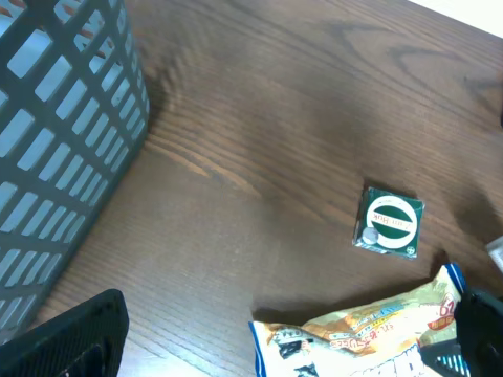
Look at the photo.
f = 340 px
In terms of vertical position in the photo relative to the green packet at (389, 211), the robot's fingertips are further down.
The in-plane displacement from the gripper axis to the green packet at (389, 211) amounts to 11 centimeters to the right and 11 centimeters down.
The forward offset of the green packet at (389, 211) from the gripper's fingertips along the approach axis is 24 centimeters.
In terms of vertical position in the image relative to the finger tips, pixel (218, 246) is further up.
